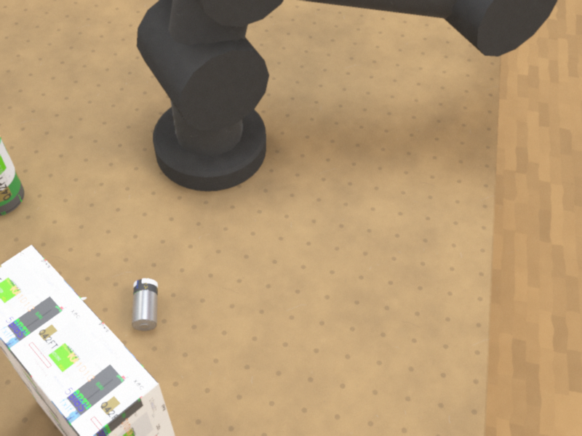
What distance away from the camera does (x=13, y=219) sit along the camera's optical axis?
0.847m

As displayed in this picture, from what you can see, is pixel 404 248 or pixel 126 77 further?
pixel 126 77

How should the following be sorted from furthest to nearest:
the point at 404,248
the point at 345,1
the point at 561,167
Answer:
1. the point at 561,167
2. the point at 404,248
3. the point at 345,1

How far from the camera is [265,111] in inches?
37.88

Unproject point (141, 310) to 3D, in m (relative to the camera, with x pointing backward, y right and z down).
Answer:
(-0.747, -0.156, 0.097)

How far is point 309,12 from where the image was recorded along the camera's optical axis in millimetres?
1091

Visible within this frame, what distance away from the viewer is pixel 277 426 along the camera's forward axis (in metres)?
0.702

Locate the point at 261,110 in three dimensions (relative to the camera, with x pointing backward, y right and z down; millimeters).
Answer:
(-964, -40, -146)

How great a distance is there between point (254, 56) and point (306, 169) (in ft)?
0.634

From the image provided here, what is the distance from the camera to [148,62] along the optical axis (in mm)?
793

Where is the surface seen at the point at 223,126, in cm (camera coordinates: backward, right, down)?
(-80.7, -7.6, -10.3)

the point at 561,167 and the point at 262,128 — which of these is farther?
the point at 561,167

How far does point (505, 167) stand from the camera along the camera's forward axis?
2.104 m

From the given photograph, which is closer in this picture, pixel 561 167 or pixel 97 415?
pixel 97 415

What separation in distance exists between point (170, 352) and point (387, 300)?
0.241 metres

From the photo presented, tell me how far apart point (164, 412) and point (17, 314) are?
0.131 m

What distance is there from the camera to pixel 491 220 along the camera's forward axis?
0.858 meters

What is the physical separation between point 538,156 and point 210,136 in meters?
1.540

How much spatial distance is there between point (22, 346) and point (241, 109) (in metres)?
0.384

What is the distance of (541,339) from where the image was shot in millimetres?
1766

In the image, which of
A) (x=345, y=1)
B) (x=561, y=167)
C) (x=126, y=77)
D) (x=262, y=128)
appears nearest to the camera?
(x=345, y=1)

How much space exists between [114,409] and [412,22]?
79.3 cm

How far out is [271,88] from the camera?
99.0 cm
